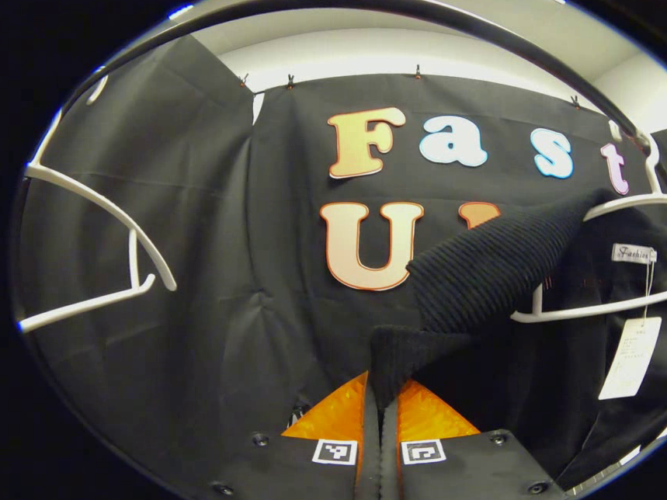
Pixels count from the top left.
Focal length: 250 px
How far into the scene is the spot at pixel (272,149), counting from the camera, in centimeters? A rough figure will do. Digits only. -> 95
Please verify whether the lens is less than 50cm from the spot at pixel (284,142). (Y/N) -> N.
Checking: how far is the spot at pixel (346,102) from my camera right now, in centimeters? A rough figure will do. Digits only. -> 90
